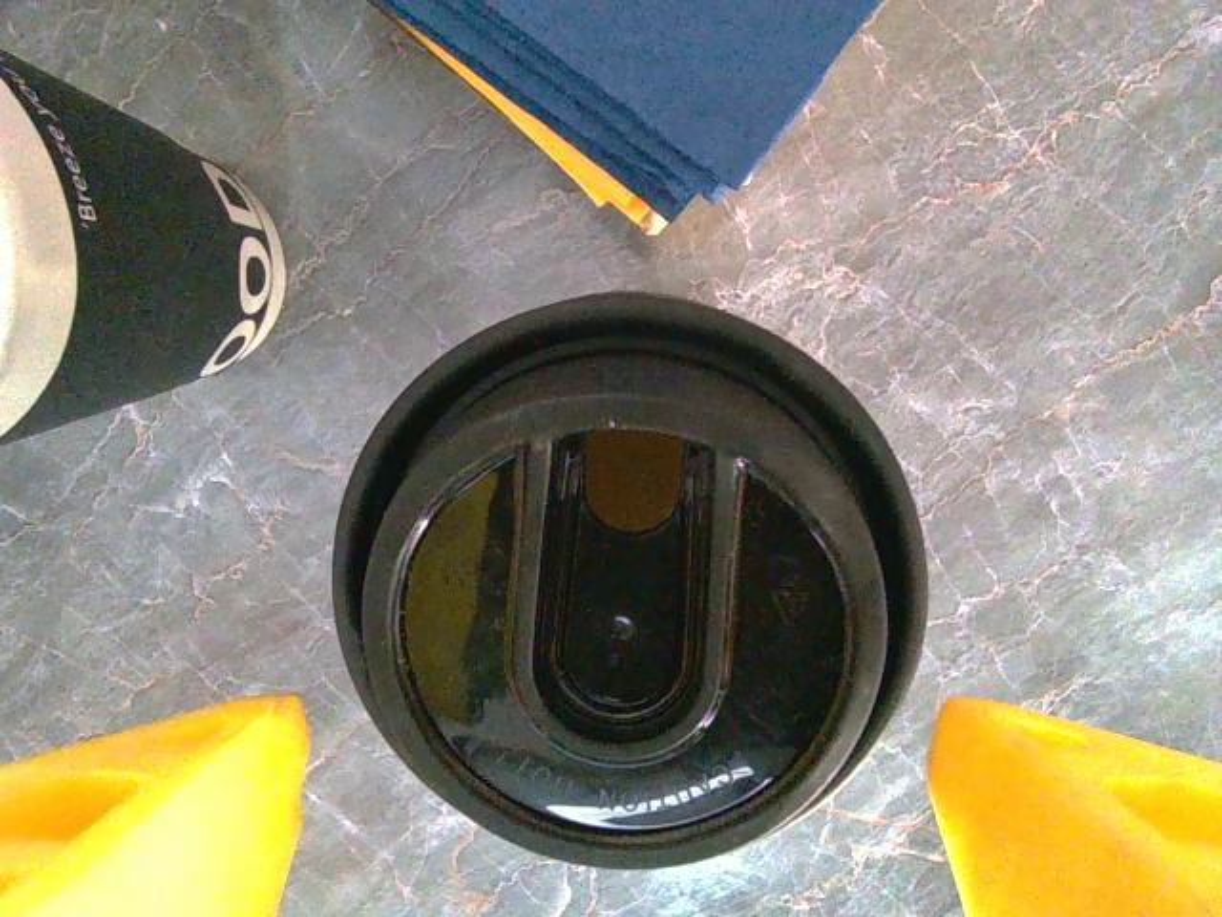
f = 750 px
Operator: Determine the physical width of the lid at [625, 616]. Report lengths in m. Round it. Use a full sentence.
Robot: The width of the lid at [625, 616] is 0.07 m.
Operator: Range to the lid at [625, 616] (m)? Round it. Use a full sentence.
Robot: The picture puts the lid at [625, 616] at a depth of 0.10 m.
